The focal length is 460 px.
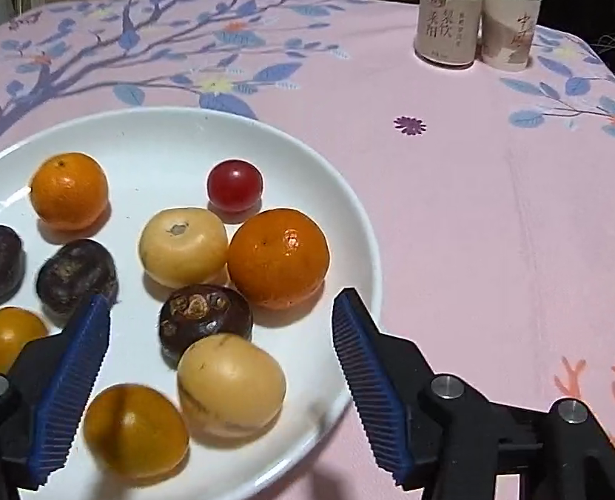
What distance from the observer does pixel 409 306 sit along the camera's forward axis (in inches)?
9.10

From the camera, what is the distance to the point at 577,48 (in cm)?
45.7

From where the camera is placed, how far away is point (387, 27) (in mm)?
477

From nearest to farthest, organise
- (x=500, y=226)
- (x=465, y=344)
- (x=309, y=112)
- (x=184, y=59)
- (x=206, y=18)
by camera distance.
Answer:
1. (x=465, y=344)
2. (x=500, y=226)
3. (x=309, y=112)
4. (x=184, y=59)
5. (x=206, y=18)

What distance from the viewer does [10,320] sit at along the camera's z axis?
6.23 inches

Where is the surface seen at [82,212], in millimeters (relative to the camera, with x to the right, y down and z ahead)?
(-122, -18, 226)

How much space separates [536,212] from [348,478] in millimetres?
206

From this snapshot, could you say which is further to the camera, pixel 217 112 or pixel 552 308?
pixel 217 112

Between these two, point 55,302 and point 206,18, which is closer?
point 55,302

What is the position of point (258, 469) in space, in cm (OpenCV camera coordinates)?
(-1.4, 7.6, 14.4)

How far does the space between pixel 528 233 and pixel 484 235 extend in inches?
1.28

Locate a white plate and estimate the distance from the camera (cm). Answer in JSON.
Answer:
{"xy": [294, 152], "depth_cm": 25.7}

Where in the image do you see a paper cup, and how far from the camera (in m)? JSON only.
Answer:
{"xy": [509, 24], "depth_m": 0.380}

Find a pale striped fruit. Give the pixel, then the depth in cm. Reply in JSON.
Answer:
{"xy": [232, 389], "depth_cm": 15.3}

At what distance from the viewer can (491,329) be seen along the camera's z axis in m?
0.220

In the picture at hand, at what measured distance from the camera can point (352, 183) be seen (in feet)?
0.969

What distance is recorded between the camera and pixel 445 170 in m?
0.306

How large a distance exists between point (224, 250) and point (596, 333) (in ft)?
0.677

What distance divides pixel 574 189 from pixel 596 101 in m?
0.163

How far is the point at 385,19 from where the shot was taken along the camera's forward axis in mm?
490

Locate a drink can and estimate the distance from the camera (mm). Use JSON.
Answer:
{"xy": [448, 16], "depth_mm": 381}
